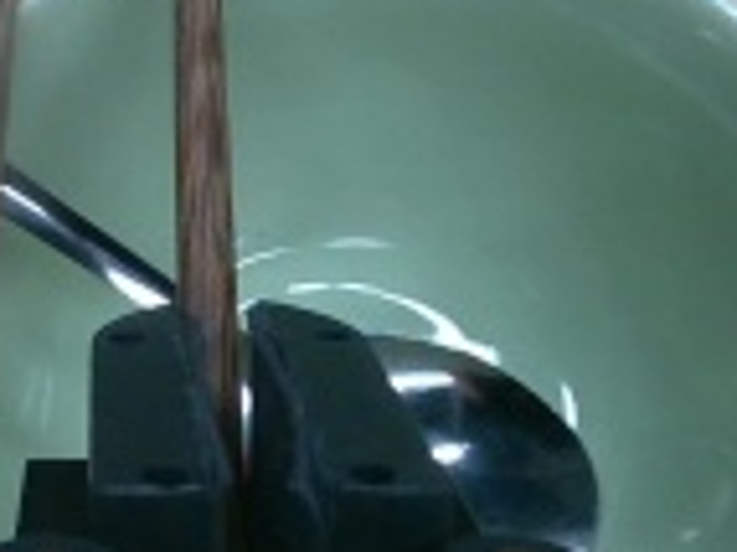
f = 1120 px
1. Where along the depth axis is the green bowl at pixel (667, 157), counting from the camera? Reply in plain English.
Somewhere near 155 mm.
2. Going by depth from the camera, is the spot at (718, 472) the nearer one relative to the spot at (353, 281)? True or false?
True.
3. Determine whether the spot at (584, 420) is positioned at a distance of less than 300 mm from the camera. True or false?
True.
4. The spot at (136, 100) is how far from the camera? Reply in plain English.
Looks like 161 mm.
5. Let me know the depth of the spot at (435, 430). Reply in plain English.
It's 158 mm away.
